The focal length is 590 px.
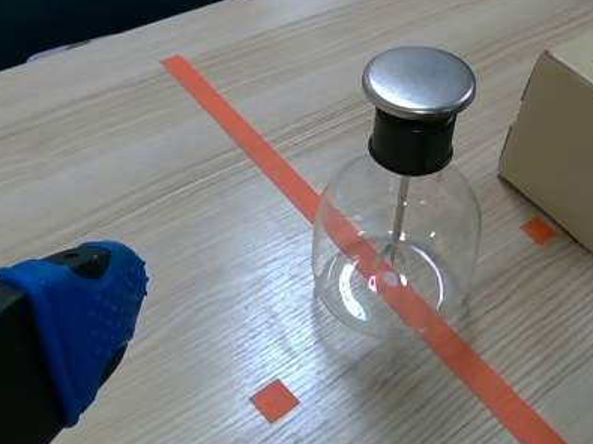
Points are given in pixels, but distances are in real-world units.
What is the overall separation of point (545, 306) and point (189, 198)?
24.7 centimetres

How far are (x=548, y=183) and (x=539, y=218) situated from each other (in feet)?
0.090

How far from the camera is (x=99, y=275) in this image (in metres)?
0.099

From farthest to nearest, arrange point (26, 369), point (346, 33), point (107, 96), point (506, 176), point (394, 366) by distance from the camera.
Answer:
point (346, 33) → point (107, 96) → point (506, 176) → point (394, 366) → point (26, 369)

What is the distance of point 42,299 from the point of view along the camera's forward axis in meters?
0.085

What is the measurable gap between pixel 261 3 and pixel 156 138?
21.8cm

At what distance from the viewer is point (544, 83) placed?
0.367 meters

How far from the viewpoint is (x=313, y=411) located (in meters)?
0.314

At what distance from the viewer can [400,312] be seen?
32.5cm

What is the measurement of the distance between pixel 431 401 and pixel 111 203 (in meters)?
0.250

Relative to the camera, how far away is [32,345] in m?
0.086

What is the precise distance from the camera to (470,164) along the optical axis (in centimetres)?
44.4

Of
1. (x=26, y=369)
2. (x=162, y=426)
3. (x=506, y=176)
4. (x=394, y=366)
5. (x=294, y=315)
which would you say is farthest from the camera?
(x=506, y=176)

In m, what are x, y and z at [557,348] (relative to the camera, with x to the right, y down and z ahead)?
(0.155, 0.075, 0.338)

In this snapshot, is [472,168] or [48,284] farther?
[472,168]

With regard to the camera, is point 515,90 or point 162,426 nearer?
point 162,426

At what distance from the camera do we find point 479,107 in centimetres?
48.9

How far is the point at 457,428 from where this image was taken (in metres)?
0.306

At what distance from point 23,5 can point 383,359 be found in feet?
1.609

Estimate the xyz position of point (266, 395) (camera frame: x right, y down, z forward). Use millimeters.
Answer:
(-16, 95, 320)

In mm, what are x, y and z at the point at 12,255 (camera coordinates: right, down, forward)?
(-181, 22, 386)

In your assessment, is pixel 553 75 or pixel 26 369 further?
pixel 553 75

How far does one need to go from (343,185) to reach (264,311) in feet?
0.319
